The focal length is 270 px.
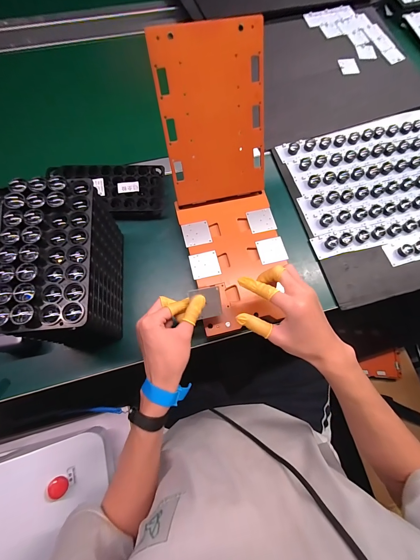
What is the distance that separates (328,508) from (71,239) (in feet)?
1.259

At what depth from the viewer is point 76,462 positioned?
1.509 feet

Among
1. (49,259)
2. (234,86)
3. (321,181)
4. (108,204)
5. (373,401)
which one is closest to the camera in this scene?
(49,259)

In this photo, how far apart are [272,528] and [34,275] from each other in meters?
0.331

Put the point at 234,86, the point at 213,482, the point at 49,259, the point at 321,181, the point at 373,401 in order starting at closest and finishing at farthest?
the point at 213,482, the point at 49,259, the point at 373,401, the point at 234,86, the point at 321,181

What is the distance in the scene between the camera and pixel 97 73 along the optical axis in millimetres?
717

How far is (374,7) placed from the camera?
684mm

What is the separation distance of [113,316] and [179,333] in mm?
121

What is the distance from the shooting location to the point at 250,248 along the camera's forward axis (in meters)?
0.462

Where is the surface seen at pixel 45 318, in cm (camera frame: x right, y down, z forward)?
(-18.4, 4.3, 29.6)

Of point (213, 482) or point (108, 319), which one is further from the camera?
point (108, 319)

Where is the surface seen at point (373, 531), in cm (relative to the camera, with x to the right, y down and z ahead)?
(13.0, 20.1, 21.2)

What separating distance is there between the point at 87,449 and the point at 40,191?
0.443 meters

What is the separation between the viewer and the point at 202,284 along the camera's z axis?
1.441 ft

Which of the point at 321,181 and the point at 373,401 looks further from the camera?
the point at 321,181

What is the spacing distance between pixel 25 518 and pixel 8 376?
0.677 ft

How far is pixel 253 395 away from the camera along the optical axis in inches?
25.44

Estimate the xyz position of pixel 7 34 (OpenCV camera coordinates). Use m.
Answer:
(-0.457, -0.556, 0.600)

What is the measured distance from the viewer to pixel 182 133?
411 mm

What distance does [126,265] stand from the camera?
0.481 metres

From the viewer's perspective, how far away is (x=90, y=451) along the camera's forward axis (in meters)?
0.482

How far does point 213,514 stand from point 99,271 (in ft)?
0.947
